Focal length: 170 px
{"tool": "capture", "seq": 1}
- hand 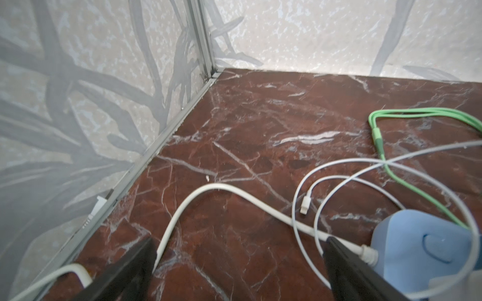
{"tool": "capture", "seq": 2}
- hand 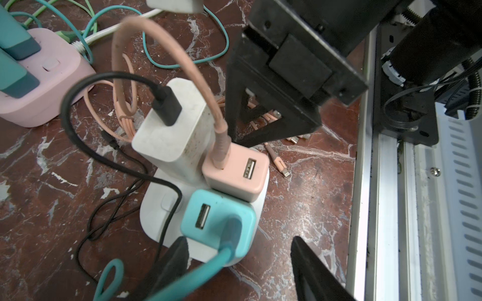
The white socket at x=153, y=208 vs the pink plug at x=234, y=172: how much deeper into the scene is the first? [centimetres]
3.4 cm

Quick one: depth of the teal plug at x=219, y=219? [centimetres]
9.3 cm

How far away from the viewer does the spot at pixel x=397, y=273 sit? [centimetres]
15.5 cm

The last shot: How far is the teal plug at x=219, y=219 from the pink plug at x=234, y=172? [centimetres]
2.7 cm

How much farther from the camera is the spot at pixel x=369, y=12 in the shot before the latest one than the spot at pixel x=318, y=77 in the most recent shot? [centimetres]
22.7 cm

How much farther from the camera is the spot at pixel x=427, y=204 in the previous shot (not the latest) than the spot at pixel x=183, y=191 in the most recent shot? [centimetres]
3.6 cm

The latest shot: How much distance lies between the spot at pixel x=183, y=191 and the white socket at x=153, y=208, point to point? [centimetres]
2.7 cm

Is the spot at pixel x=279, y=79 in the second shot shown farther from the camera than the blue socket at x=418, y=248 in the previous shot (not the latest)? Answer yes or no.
No

